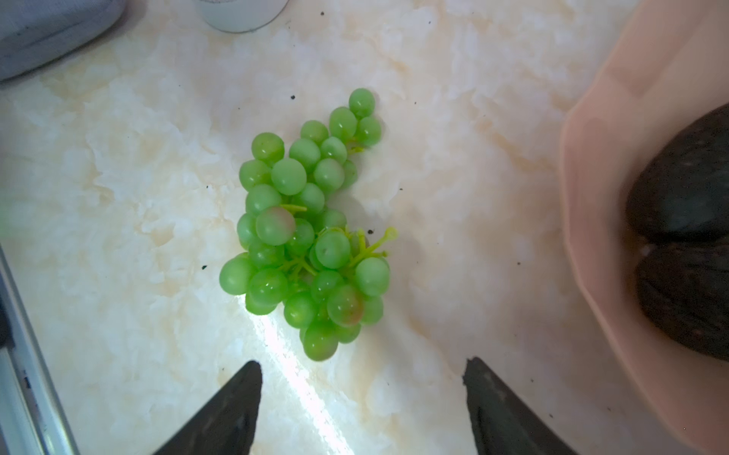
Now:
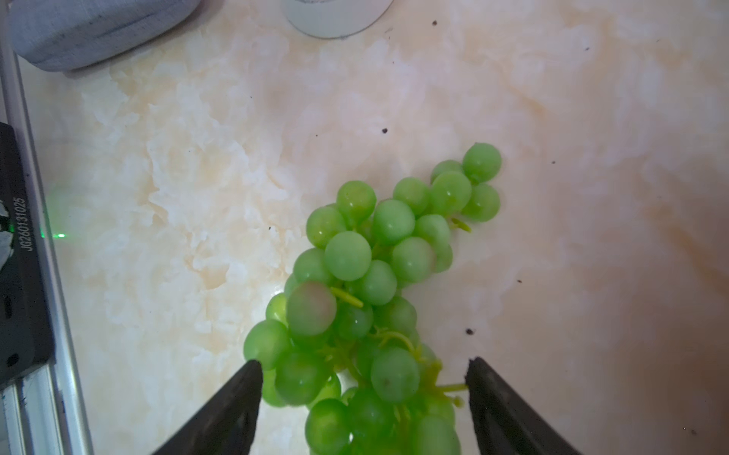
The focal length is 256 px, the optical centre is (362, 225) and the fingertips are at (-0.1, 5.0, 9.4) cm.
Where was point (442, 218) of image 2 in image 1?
[339, 140]
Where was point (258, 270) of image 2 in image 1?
[201, 222]
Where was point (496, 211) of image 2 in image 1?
[378, 139]
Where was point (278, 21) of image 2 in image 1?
[196, 22]
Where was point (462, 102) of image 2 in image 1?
[348, 68]
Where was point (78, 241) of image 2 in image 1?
[25, 231]
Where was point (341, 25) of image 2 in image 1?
[249, 21]
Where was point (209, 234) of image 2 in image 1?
[154, 202]
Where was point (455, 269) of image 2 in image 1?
[356, 190]
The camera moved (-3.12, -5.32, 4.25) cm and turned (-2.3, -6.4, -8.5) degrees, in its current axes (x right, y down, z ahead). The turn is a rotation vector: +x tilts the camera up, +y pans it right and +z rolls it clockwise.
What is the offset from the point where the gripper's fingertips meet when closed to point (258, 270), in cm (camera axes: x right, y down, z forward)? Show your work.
Match in image 1: (201, 222)
Lens distortion: small
Corrected for the turn = (201, 222) rotated by (2.3, 6.4, 8.5) degrees = (241, 192)
Parallax in y = 192 - 270 = -78 px
Pixels from centre = 192 - 225 = -33 px
Depth = (focal length * move down - pixels from centre * move ahead) / parallax = (256 * (-5.32) - (-33) * 4.25) / (-78) = (-1361.92 - (-140.25)) / (-78) = -1221.67 / (-78) = 15.7 cm
Right of the camera = (x - centre x) * depth / focal length = (258 - 362) * 15.7 / 256 = -6.4 cm
Down from the camera = (y - centre y) * depth / focal length = (270 - 225) * 15.7 / 256 = 2.8 cm
From the fingertips = (right, down, depth) - fingertips = (-6.4, 2.8, 15.7) - (-0.1, 5.0, 9.4) = (-6.3, -2.2, 6.3) cm
Between the fingers? no
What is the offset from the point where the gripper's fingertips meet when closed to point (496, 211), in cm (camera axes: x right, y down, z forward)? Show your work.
Match in image 1: (378, 139)
Lens distortion: small, but non-square pixels can throw off triangulation
Depth by eye ~ 13.2 cm
Right of the camera = (x - centre x) * depth / focal length = (496 - 362) * 13.2 / 256 = 6.9 cm
Down from the camera = (y - centre y) * depth / focal length = (211 - 225) * 13.2 / 256 = -0.7 cm
From the fingertips = (right, down, depth) - fingertips = (6.9, -0.7, 13.2) - (-0.1, 5.0, 9.4) = (7.0, -5.7, 3.8) cm
Between the fingers? no
